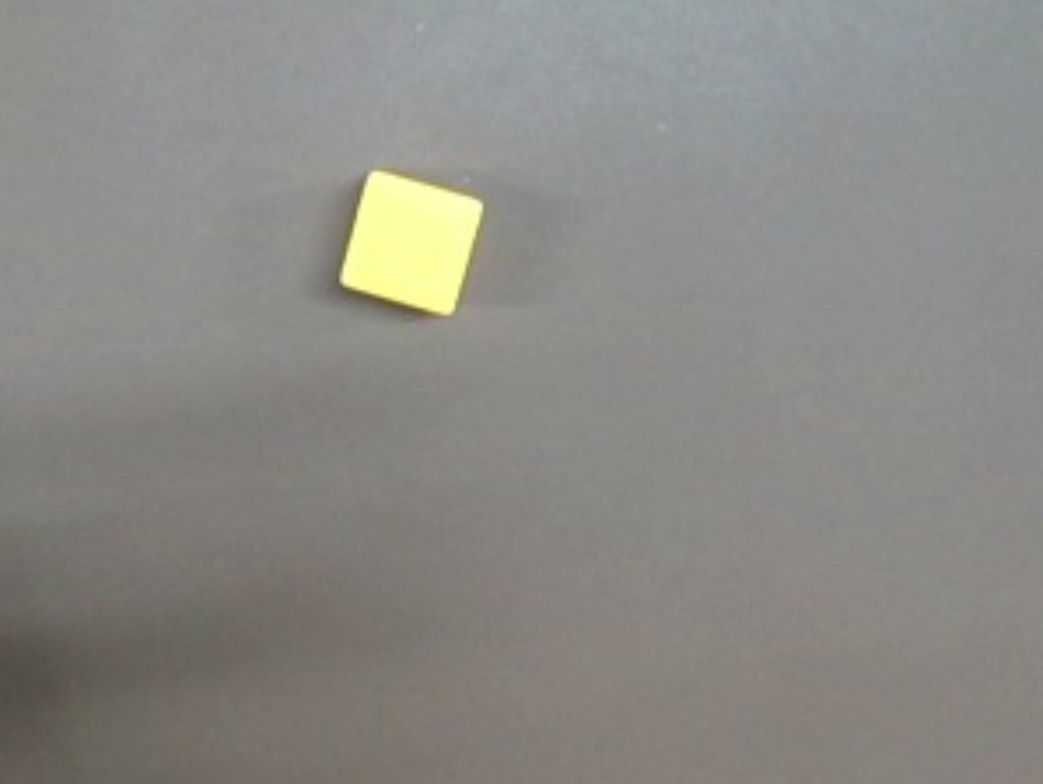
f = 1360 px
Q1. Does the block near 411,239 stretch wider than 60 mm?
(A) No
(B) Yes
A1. (A)

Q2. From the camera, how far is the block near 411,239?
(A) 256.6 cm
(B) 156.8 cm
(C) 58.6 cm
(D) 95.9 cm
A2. (C)

